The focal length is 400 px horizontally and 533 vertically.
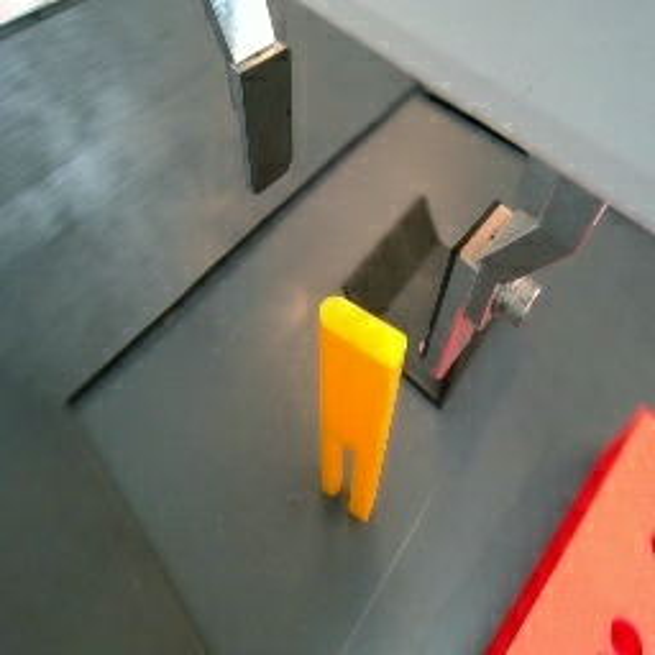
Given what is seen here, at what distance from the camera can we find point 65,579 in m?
0.223

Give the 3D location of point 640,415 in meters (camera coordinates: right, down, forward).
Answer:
(0.214, 0.043, 0.264)

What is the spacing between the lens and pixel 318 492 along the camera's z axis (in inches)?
11.57

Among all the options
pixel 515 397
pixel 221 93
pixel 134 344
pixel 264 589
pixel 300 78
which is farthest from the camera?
pixel 300 78

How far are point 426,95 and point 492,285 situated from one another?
50.2 cm

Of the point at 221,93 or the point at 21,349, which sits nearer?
the point at 21,349

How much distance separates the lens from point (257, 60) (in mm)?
138

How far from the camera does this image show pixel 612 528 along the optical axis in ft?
0.756

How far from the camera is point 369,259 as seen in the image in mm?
350

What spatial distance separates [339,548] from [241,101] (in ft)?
0.734

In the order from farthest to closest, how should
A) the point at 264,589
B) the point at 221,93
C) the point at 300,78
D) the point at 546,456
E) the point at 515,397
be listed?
the point at 300,78 > the point at 221,93 > the point at 515,397 > the point at 546,456 > the point at 264,589

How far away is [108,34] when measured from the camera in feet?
1.134

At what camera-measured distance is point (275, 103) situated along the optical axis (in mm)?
149

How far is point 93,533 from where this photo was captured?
0.829 feet

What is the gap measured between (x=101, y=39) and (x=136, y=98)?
4.3cm

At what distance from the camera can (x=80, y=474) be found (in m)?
0.281

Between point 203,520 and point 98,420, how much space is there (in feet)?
0.372

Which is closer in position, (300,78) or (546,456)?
(546,456)

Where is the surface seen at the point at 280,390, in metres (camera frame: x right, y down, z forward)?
(-0.033, 0.037, 0.334)

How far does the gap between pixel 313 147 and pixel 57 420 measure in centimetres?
31.8

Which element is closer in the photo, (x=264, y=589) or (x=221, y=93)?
(x=264, y=589)

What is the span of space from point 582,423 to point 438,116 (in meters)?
0.333

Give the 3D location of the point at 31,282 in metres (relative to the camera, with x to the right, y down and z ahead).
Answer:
(-0.227, -0.028, 0.312)
